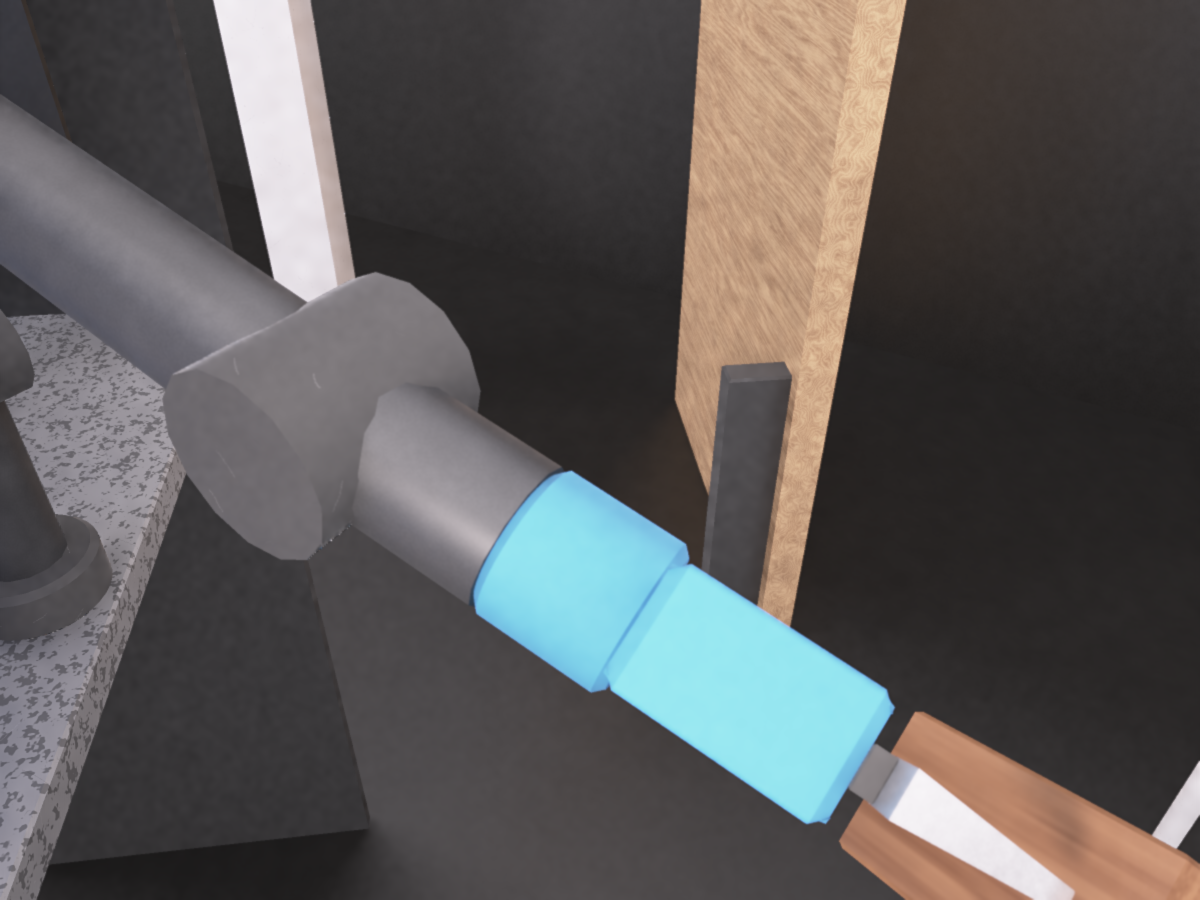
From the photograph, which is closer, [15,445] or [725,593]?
[725,593]

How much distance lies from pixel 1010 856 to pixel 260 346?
0.217 m

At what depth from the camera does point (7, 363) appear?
0.493 metres

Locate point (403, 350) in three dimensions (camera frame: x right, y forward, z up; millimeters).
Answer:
(-57, 273, 29)

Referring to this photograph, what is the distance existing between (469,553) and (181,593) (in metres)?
0.969

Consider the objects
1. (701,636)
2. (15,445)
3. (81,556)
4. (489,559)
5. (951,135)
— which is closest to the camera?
(701,636)

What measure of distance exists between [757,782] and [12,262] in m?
0.279

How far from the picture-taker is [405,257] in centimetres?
298.3

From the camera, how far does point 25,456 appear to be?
1.752ft

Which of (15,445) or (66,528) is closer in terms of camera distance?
(15,445)

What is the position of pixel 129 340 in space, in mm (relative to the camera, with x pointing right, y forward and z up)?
(-142, 286, 33)

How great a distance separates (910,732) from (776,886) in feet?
4.009

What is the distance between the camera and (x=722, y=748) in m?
0.197

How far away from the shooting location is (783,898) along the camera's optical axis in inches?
52.87

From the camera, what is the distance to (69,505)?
0.661 m

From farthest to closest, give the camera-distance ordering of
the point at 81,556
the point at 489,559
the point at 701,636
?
the point at 81,556
the point at 489,559
the point at 701,636

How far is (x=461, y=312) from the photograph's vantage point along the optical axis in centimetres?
270.1

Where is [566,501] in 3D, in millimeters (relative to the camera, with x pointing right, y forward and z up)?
(-9, 256, -14)

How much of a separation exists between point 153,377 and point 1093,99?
7.225 feet

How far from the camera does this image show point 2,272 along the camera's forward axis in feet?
2.782

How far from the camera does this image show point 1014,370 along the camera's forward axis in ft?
7.887

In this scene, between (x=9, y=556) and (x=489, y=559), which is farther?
(x=9, y=556)

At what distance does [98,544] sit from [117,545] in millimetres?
47
